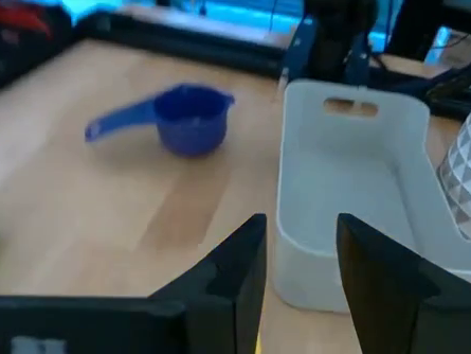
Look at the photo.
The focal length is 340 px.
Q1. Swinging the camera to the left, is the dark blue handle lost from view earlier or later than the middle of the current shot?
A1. later

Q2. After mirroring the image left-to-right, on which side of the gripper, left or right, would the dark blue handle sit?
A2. right

